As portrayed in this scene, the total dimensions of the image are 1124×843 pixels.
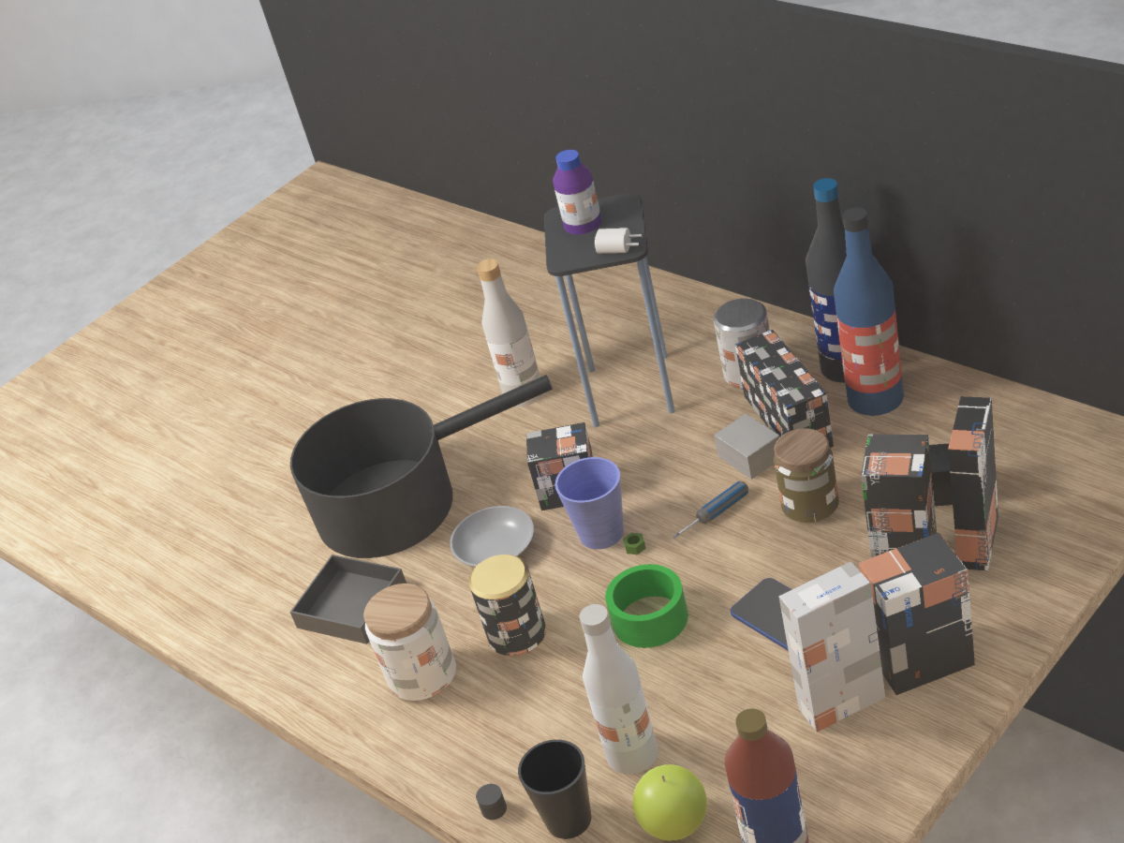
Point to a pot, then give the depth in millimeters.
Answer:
(376, 460), 2405 millimeters

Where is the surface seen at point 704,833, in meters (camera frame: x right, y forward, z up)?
(0.154, 1.820, -0.443)

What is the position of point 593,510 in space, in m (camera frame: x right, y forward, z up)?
(0.040, 2.130, -0.111)

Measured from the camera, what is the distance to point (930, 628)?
6.097ft

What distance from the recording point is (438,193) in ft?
9.61

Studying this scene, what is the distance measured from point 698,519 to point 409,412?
0.44 m

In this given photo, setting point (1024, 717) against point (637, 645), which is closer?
point (637, 645)

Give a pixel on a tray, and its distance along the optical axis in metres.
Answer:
[343,597], 2.214 metres

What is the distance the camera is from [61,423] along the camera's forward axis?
2.65 meters

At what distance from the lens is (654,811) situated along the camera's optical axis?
70.09 inches

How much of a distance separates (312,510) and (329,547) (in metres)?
0.07

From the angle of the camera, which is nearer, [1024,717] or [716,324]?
[716,324]

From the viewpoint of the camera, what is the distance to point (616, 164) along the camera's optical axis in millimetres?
2554

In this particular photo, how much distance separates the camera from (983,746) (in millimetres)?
1843

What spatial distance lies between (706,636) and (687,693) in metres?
0.09

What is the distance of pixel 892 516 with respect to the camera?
6.429ft

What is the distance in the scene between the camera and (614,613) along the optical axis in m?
2.03

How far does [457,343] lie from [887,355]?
27.63 inches

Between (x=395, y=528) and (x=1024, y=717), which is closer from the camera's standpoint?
(x=395, y=528)
